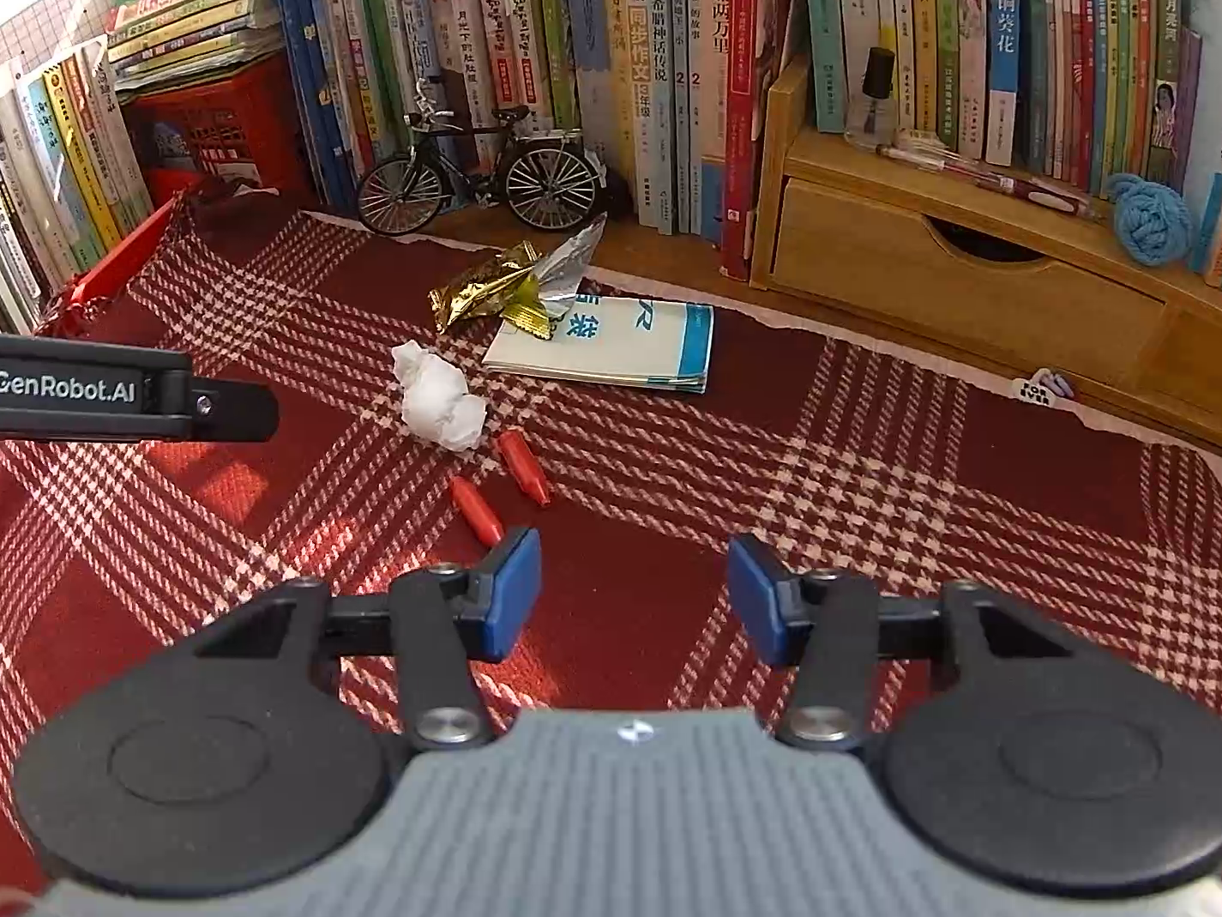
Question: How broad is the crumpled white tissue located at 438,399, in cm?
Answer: 3.9cm

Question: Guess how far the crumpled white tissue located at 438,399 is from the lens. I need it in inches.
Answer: 11.5in

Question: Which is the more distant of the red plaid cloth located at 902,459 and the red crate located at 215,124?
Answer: the red crate

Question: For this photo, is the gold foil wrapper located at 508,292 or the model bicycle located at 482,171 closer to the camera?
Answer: the gold foil wrapper

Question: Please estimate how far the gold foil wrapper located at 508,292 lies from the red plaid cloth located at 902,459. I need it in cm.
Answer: 23.2cm

